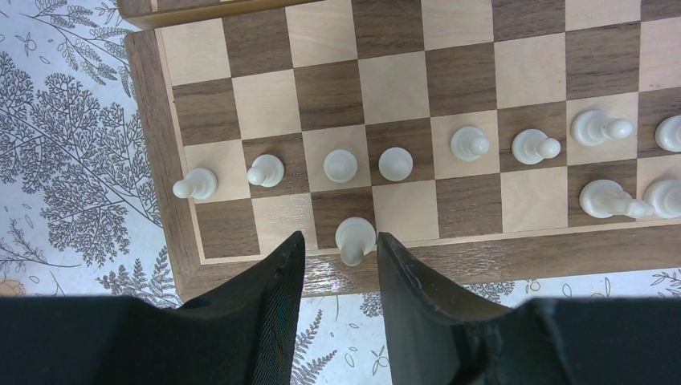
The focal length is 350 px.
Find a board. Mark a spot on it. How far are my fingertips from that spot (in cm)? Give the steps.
Where the fingertips would meet: pixel (341, 239), depth ~ 14.9 cm
Board: pixel (301, 80), depth ~ 16.4 cm
Forward = object depth - fingertip depth = 16.4 - 14.9 = 1.5 cm
Right of the fingertips ~ -1.9 cm
Down from the fingertips ~ -7.3 cm
Straight-line distance = sqrt(forward**2 + right**2 + down**2) = sqrt(1.5**2 + (-1.9)**2 + (-7.3)**2) = 7.7 cm
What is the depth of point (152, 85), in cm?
17.0
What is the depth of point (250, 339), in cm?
6.2
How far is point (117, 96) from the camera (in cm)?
20.0
